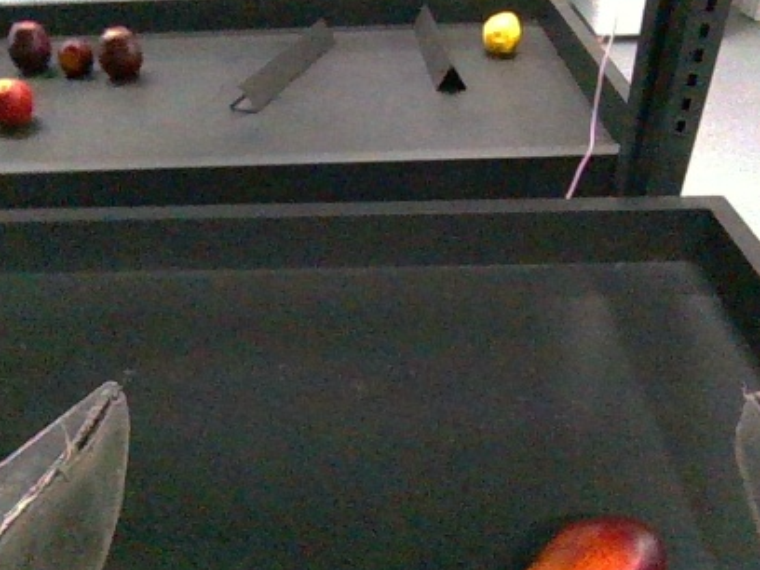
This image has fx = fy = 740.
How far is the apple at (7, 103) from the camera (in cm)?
114.2
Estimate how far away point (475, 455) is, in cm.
60.0
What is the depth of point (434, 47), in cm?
133.3
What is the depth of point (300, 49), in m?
1.38
